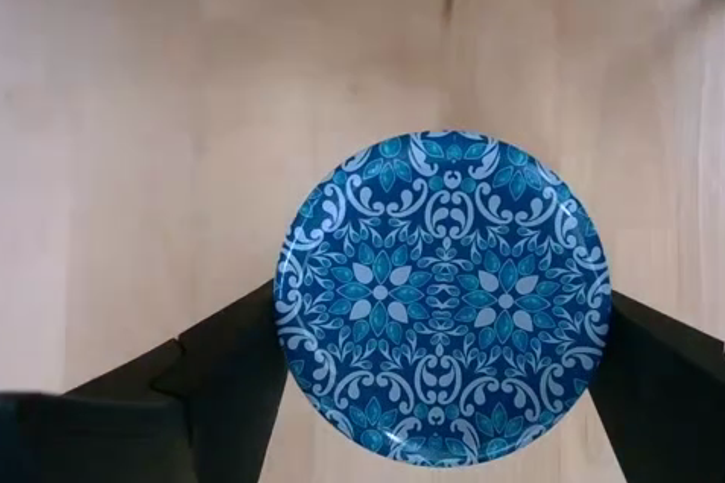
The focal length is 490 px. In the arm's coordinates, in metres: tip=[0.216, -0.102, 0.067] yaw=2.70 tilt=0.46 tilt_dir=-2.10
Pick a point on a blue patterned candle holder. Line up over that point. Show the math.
Blue patterned candle holder: pixel (444, 281)
Going straight down, the gripper lands at: (431, 302)
Offset right in the picture ~ -0.001 m
Offset up in the picture ~ 0.005 m
Picture right, in the arm's axes = (cos(yaw), sin(yaw)) = (cos(2.70), sin(2.70)) = (-0.904, 0.427)
Picture up, in the arm's axes = (-sin(yaw), cos(yaw)) = (-0.427, -0.904)
Move = offset right * picture right + offset up * picture up = -0.001 * (-0.904, 0.427) + 0.005 * (-0.427, -0.904) = (-0.001, -0.005) m
Target = tip + move = (0.216, -0.102) + (-0.001, -0.005) = (0.215, -0.107) m
Length of the move = sqrt((-0.001)**2 + (-0.005)**2) = 0.005 m
Lined up before moving (within 0.02 m)? 0.005 < 0.02, so yes
